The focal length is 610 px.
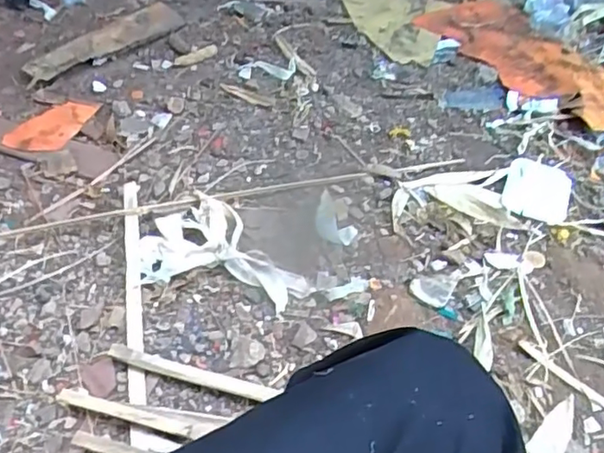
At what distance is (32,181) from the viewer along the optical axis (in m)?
1.23

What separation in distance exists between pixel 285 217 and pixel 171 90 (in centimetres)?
47.6

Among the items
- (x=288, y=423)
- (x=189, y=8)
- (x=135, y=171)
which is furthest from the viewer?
(x=189, y=8)

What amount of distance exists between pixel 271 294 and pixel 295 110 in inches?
20.41

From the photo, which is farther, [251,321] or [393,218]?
[393,218]

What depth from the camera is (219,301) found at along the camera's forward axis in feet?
3.39

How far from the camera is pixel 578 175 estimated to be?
122.9 centimetres

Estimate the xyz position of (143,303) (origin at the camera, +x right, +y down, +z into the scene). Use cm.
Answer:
(-26.0, 12.7, 101.1)

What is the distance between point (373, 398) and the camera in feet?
1.06

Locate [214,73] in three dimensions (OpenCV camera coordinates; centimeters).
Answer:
(-21.0, -36.9, 147.8)

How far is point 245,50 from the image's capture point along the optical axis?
5.039ft

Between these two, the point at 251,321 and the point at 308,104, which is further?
the point at 308,104

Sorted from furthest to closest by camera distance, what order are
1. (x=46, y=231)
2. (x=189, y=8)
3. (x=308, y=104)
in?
1. (x=189, y=8)
2. (x=308, y=104)
3. (x=46, y=231)

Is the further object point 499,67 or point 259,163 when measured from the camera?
point 499,67

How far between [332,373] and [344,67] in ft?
4.11

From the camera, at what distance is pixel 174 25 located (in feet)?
5.29

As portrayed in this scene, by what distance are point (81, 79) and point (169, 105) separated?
24.8 cm

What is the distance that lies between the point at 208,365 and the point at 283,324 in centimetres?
13.8

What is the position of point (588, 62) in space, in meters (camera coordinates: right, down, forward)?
(0.689, -0.394, 1.478)

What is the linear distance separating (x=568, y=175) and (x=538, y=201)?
110mm

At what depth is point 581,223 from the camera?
114.5 cm

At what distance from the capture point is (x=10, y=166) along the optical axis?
1.26m

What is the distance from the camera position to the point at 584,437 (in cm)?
85.6
